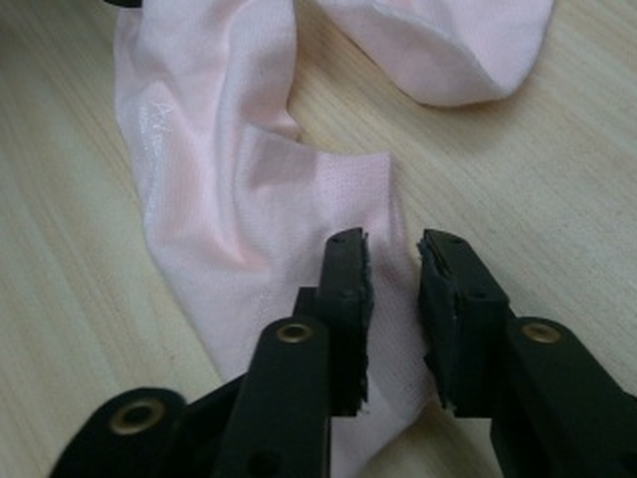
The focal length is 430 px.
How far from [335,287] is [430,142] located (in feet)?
0.221

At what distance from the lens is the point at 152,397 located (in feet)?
0.204

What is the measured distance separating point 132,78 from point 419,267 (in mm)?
118

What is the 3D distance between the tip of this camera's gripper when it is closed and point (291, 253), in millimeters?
27

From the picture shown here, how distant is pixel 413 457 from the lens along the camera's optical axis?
10.4cm

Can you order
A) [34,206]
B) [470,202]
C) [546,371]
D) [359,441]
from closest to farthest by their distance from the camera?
[546,371], [359,441], [470,202], [34,206]

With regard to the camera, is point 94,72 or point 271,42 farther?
point 94,72

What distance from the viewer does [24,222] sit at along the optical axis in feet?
0.508

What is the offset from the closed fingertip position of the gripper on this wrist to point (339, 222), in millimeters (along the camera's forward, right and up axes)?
(0, -13, 13)

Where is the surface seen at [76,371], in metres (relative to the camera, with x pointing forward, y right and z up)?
(0.134, -0.072, -0.040)

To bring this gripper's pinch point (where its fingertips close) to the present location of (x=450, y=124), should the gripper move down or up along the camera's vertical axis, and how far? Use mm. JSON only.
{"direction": "up", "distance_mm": 42}

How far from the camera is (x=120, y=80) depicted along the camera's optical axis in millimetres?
157

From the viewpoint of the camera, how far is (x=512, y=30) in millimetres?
125

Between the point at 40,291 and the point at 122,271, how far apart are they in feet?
0.096

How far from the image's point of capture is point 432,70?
114 mm

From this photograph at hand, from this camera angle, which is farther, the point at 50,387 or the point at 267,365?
the point at 50,387

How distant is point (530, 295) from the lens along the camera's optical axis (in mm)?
107

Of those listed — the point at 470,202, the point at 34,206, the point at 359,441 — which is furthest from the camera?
the point at 34,206

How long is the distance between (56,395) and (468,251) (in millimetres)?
126

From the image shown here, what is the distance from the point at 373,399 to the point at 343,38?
11.2 centimetres

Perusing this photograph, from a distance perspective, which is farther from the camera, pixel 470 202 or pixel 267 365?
pixel 470 202

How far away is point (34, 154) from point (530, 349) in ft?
0.565

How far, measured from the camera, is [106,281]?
0.140 meters

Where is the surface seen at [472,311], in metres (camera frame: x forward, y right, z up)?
(0.070, 0.026, -0.012)

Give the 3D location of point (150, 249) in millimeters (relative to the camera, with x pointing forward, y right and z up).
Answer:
(130, -49, -3)

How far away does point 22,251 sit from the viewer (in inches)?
5.97

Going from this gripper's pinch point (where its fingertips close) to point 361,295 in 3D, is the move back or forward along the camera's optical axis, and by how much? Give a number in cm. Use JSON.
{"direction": "back", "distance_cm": 3.6}
